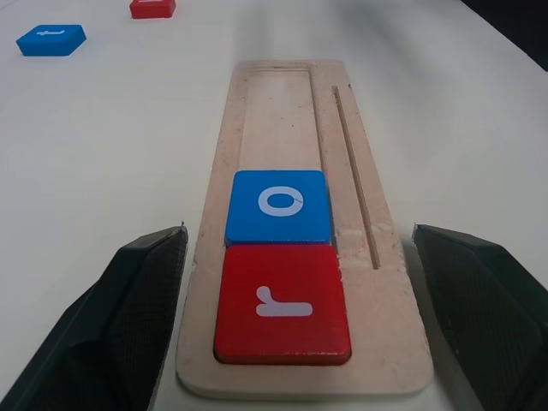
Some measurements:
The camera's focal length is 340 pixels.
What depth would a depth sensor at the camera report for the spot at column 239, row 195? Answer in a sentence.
It's 10.1 cm away.

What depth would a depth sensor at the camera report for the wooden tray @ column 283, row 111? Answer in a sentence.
It's 14.8 cm away.

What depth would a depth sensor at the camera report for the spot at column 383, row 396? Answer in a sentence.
It's 6.9 cm away.

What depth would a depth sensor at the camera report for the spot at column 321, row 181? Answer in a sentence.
It's 10.5 cm away.

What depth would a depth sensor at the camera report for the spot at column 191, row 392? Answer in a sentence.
It's 7.5 cm away.

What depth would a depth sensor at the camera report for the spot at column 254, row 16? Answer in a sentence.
It's 25.5 cm away.

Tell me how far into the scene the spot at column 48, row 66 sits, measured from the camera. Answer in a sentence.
It's 20.2 cm away.

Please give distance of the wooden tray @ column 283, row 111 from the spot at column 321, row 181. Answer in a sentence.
It comes to 5.6 cm.

